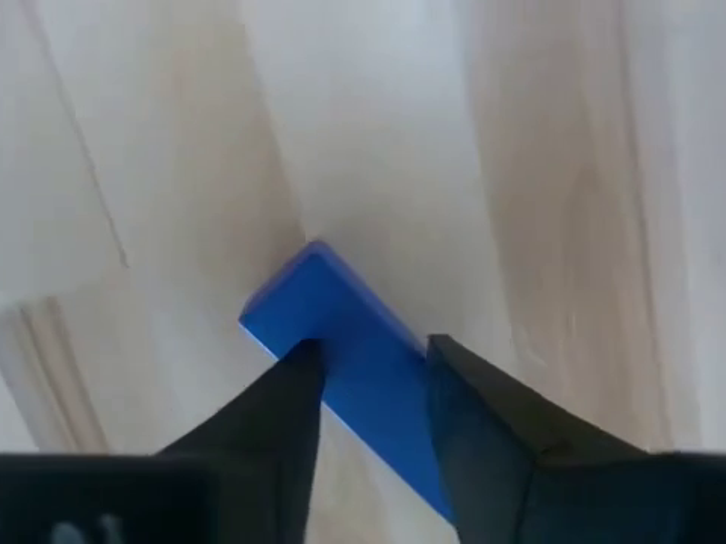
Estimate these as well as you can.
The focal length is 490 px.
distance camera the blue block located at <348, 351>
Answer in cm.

Approx. 10.1 centimetres.

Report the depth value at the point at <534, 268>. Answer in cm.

Approx. 11.5 centimetres.

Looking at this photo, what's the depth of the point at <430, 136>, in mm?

Approx. 105 millimetres.

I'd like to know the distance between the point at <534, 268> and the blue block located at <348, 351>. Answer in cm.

Approx. 4.8 centimetres.

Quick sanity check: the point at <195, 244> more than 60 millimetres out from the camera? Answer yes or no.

Yes.

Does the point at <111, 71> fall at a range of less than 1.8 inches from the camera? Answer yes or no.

No.

